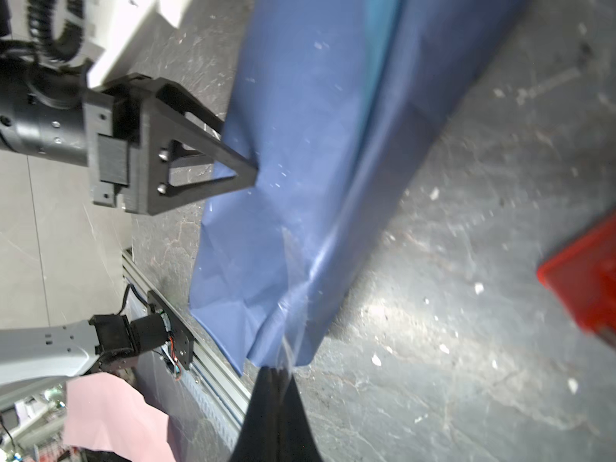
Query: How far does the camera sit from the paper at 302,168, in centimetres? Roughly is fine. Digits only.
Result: 16
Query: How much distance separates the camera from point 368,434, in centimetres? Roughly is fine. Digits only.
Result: 24
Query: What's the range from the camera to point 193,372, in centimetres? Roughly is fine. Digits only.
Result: 45
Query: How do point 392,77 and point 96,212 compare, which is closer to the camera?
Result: point 392,77
